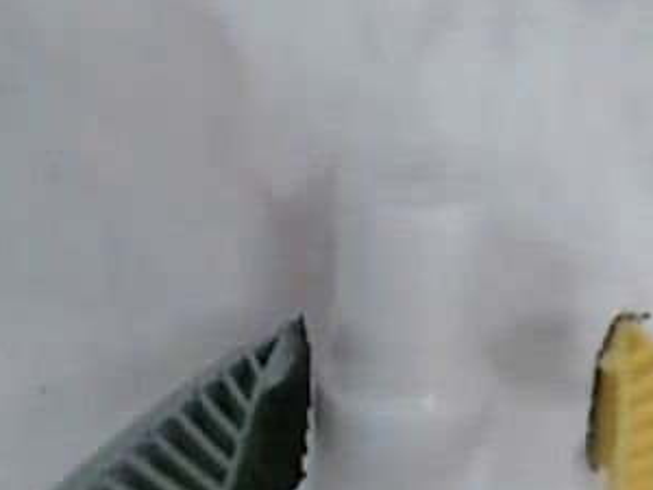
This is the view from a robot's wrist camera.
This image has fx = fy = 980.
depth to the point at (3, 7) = 4.9 in
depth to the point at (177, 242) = 5.2 in
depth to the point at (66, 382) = 5.4 in
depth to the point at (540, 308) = 5.1 in
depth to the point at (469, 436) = 4.7 in
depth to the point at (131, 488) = 4.0 in
